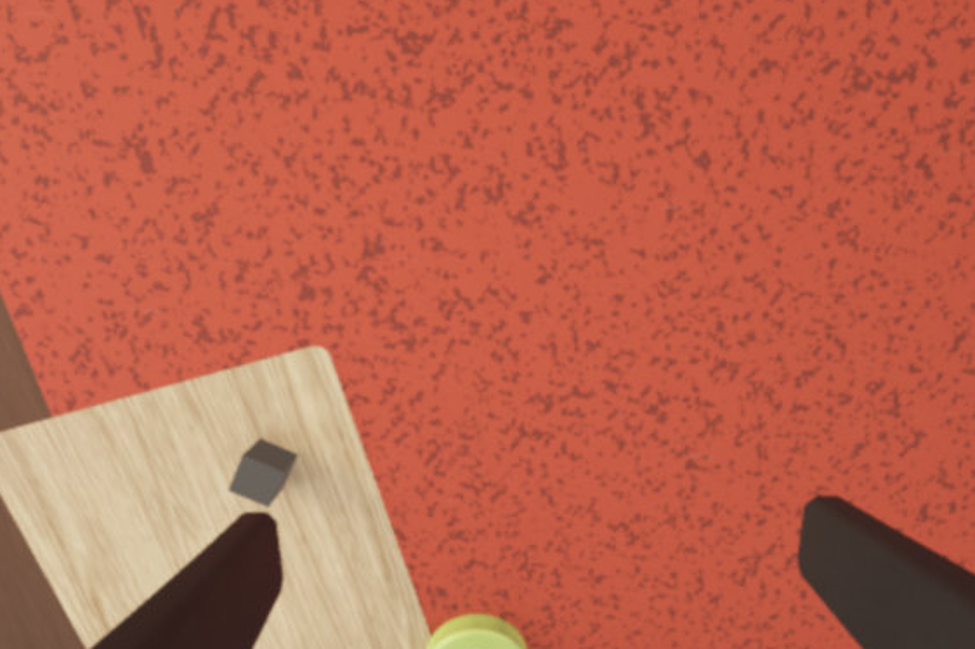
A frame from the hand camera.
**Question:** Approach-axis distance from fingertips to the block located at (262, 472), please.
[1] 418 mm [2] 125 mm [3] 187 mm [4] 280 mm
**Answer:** 4

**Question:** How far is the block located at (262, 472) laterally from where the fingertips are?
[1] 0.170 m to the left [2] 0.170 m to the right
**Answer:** 1

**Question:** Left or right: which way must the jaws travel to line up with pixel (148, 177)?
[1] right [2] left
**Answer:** 2

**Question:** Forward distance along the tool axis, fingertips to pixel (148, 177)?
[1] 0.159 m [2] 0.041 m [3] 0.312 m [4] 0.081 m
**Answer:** 3

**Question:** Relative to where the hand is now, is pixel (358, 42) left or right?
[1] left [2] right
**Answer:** 1

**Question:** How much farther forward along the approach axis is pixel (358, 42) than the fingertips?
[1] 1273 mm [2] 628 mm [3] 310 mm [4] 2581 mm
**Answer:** 3

